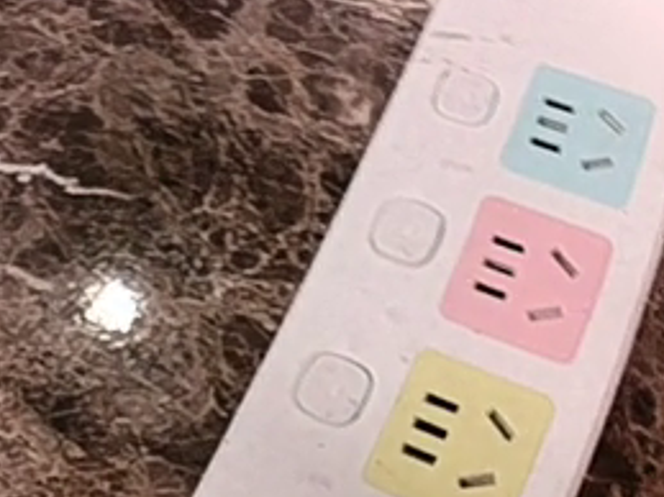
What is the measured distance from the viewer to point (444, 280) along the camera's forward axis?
0.21 m

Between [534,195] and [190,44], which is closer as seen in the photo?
[534,195]

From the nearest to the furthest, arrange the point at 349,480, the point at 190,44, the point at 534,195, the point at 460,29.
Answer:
the point at 349,480 < the point at 534,195 < the point at 460,29 < the point at 190,44

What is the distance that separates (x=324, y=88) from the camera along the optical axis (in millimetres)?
266

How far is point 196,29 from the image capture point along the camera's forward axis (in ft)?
0.92

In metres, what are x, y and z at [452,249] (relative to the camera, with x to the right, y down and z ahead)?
(0.029, 0.000, 0.209)

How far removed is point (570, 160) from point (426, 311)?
5.4cm

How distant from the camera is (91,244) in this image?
251 mm

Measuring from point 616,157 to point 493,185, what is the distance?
3.3 cm

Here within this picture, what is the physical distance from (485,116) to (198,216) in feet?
0.29

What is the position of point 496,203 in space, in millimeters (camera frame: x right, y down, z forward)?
(40, -11, 213)

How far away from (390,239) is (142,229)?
8.1cm

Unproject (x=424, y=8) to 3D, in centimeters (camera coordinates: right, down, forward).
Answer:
(3.1, -7.6, 27.5)

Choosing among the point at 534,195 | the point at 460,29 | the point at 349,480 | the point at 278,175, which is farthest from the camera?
the point at 278,175

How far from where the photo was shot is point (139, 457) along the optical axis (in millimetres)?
225

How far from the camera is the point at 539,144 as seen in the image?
8.58 inches

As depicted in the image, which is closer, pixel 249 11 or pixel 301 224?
pixel 301 224

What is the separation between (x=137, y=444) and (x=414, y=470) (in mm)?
79

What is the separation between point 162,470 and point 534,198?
0.385ft

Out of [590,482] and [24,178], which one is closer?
[590,482]

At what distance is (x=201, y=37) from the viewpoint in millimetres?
278

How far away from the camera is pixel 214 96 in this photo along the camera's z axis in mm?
269

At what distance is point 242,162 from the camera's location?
25.8cm
